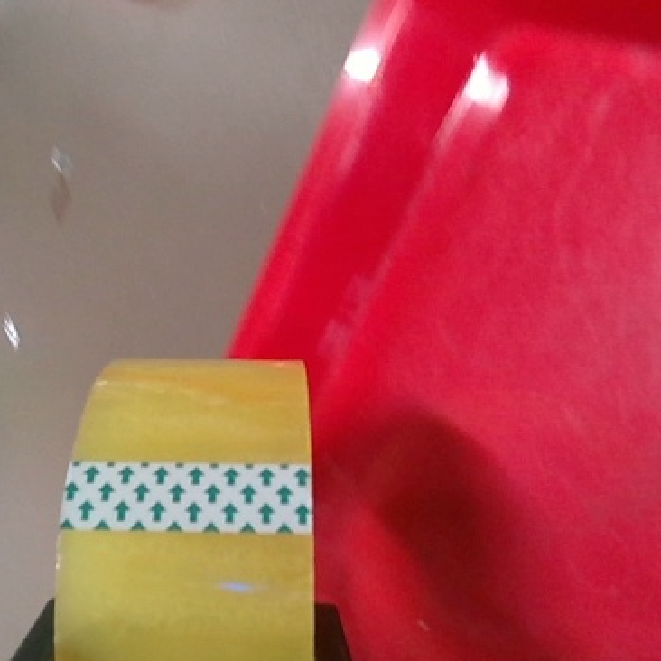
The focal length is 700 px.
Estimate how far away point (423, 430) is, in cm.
21.8
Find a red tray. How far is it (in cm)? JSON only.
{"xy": [537, 282], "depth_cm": 19.2}
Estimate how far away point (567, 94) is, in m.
0.188
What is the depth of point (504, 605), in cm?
19.2
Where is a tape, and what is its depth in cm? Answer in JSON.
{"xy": [185, 627], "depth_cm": 12.2}
